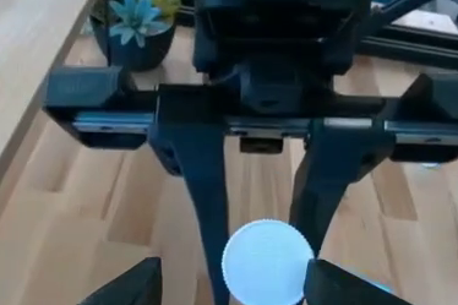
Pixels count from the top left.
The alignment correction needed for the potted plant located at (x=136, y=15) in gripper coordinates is 9 cm to the left and 11 cm up.
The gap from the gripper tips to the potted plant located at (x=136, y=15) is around 39 cm.
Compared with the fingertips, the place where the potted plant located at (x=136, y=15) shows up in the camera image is higher.
